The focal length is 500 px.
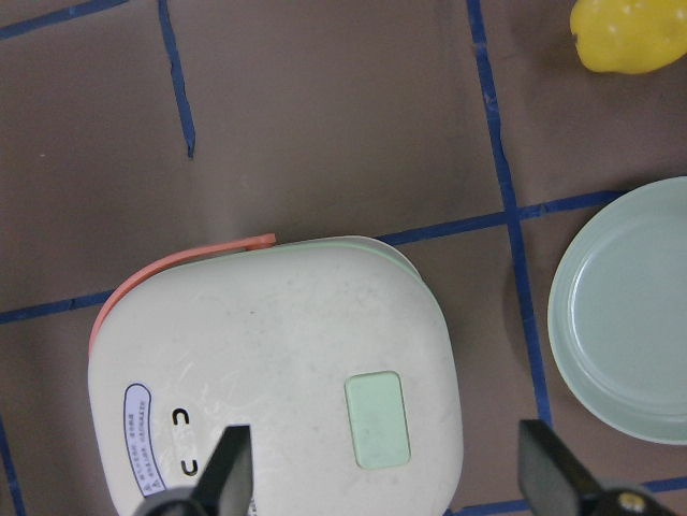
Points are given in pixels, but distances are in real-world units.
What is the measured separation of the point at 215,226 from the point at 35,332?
0.195m

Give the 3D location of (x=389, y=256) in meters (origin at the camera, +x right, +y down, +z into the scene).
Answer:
(0.020, 0.001, 0.251)

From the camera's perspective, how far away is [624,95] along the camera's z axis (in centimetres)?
37.3

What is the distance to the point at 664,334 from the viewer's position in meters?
0.377

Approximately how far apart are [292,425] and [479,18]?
0.325 m

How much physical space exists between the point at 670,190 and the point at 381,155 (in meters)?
0.213

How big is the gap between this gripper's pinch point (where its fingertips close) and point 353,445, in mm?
78

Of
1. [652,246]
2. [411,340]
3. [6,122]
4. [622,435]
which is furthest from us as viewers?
[6,122]

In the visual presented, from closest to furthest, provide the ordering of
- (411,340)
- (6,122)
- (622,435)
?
(411,340) → (622,435) → (6,122)

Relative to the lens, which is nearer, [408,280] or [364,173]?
[408,280]

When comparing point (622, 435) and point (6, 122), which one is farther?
point (6, 122)

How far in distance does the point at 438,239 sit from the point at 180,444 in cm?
24.4

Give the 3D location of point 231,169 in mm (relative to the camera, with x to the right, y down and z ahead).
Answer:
(-99, -71, 412)

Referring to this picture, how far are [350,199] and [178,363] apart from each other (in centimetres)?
21.1

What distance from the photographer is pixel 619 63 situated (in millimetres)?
342

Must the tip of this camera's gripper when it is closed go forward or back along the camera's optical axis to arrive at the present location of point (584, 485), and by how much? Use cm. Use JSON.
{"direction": "back", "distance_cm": 4.6}

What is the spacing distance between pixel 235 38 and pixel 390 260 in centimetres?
26.2

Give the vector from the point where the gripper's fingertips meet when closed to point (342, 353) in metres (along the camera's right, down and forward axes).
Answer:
(-0.014, -0.015, 0.068)

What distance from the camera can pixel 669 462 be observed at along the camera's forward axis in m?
0.396

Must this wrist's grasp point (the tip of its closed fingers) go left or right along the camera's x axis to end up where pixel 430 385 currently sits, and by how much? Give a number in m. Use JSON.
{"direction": "right", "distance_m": 0.027}

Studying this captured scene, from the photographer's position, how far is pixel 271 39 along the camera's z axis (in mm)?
399

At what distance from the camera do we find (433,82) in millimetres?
388

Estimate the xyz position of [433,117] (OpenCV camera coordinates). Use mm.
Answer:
(65, -108, 391)

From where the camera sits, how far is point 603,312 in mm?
379

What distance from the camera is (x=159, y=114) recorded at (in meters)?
0.414

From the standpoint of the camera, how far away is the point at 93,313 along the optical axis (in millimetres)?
437
